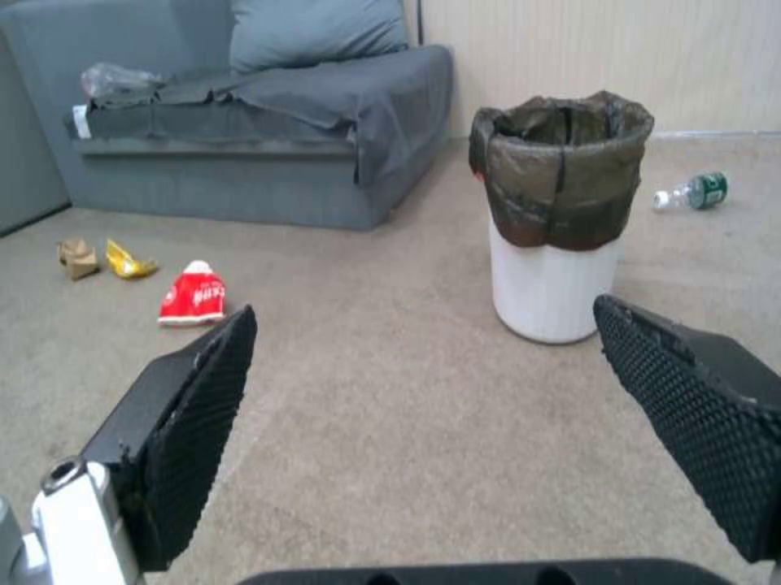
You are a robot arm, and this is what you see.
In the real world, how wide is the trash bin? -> about 20.1 centimetres
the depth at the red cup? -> about 81.4 centimetres
